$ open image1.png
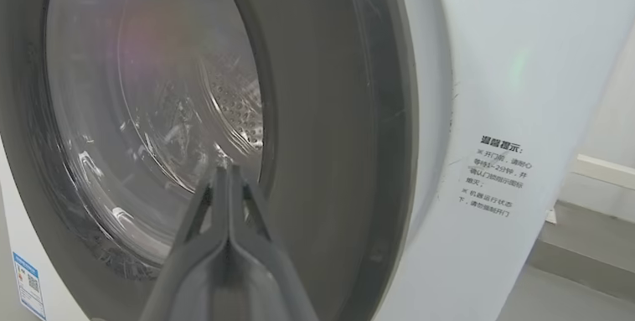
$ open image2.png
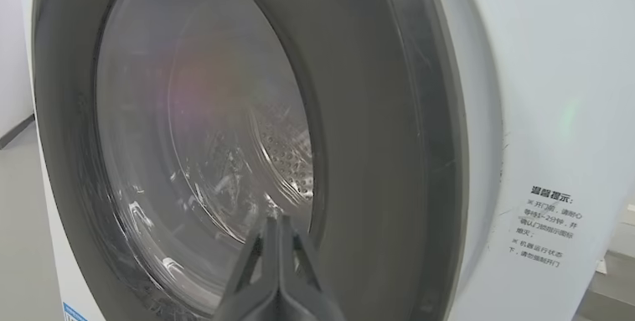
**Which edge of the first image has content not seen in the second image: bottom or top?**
bottom

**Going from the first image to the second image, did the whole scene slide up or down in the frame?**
down

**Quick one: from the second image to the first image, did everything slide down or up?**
up

